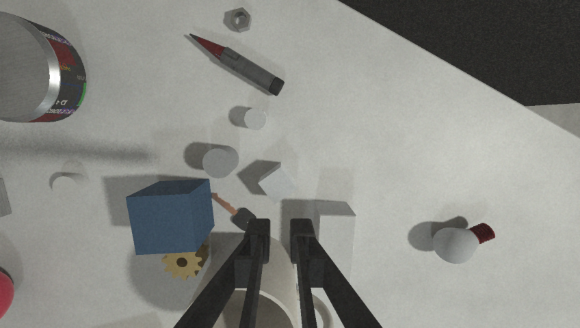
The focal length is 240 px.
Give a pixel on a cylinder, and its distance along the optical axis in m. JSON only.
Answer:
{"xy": [220, 161], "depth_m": 0.211}

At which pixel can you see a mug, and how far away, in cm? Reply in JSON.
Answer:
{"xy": [271, 287], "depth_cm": 18.1}

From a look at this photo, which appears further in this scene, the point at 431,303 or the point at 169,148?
the point at 431,303

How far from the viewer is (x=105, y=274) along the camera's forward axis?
259 millimetres

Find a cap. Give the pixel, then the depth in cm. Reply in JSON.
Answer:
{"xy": [256, 119], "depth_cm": 21.3}

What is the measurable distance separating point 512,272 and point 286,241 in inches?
10.03

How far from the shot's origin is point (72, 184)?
22.6 cm

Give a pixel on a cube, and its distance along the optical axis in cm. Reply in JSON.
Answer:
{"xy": [278, 183], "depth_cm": 21.7}

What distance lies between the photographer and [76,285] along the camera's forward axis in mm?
261

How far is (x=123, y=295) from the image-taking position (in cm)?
26.4

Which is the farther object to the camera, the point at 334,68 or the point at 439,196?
the point at 439,196

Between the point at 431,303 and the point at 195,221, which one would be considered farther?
the point at 431,303

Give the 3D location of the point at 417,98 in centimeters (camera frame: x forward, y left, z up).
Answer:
(23.0, -12.3, 6.3)

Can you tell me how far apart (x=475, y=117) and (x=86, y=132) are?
1.248 ft

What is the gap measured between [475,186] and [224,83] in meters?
0.273

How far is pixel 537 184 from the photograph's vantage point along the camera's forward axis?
247 millimetres

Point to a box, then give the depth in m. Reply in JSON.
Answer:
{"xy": [336, 232], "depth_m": 0.213}

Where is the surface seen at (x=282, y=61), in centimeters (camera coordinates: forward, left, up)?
(22.2, 0.7, 9.6)

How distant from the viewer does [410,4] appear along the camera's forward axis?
0.678 metres

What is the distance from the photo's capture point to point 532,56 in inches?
25.31

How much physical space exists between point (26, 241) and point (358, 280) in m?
0.358

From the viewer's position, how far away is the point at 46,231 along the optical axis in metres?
0.249

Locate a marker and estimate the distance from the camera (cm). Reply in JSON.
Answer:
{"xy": [243, 66], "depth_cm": 20.8}
